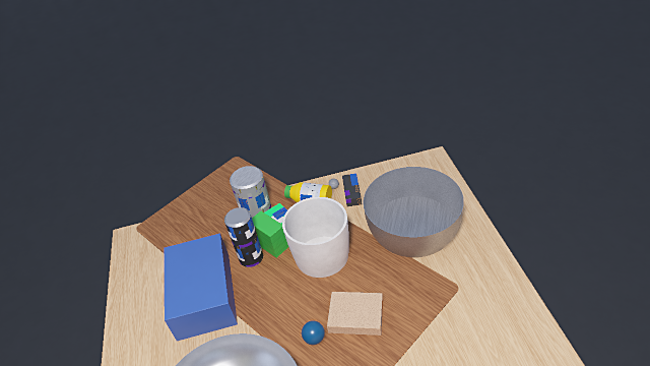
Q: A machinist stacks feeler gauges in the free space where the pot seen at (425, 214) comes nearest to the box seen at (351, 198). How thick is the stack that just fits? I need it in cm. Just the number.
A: 4.0
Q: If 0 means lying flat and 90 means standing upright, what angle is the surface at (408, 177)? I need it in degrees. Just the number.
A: 85
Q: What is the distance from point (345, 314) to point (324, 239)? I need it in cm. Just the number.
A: 21.3
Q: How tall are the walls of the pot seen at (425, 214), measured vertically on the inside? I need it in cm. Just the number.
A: 7.7
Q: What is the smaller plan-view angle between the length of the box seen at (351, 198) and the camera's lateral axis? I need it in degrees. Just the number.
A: 85
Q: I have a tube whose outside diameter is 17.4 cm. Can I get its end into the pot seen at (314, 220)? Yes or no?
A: No.
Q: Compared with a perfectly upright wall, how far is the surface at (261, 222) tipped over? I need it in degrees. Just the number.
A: 89
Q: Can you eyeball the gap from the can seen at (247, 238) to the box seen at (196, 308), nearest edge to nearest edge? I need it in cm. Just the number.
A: 2.1
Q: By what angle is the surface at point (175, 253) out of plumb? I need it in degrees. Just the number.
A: 90
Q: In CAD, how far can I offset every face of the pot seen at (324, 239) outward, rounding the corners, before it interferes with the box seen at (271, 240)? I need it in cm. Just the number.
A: 1.6
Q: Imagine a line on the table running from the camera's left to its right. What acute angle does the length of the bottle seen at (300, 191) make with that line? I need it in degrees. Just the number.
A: 16
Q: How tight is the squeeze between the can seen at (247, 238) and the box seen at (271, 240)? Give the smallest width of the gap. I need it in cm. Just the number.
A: 0.7
